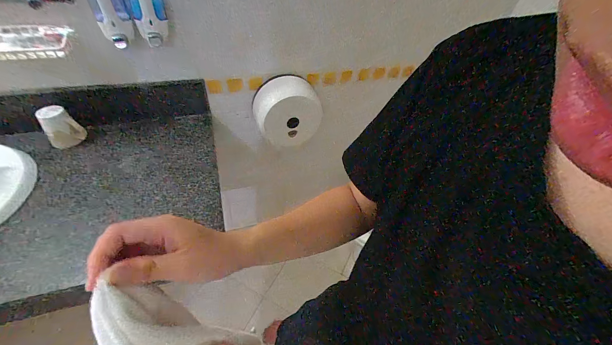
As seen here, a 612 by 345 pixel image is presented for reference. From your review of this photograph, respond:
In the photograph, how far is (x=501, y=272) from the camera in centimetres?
30.4

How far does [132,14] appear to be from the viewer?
64.8 centimetres

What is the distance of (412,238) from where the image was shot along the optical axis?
36.2 centimetres

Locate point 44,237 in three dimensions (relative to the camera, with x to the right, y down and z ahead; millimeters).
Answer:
(-581, 145, 586)

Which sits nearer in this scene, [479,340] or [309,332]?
[479,340]

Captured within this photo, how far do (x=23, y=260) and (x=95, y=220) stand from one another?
0.439 ft

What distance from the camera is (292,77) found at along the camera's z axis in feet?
3.103

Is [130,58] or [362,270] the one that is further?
[130,58]

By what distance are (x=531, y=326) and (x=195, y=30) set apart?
101.1cm

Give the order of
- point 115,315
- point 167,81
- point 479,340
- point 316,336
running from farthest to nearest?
point 167,81 → point 316,336 → point 479,340 → point 115,315

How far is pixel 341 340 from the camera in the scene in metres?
0.345

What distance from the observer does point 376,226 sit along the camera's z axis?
1.249 ft

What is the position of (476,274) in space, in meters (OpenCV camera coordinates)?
(0.204, 0.122, 0.317)

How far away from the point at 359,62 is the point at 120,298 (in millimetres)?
948

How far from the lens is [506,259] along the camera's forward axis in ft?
0.999

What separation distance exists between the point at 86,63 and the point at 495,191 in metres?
0.954

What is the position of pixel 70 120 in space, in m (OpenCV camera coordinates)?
(-0.668, -0.146, 0.750)

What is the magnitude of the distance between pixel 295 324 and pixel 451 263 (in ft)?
0.725

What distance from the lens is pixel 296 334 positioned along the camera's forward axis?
35.4 cm

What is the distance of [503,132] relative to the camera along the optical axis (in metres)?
0.297

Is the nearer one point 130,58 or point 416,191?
point 416,191

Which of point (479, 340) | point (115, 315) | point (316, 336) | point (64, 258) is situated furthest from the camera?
point (64, 258)

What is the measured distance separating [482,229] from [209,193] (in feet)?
2.041
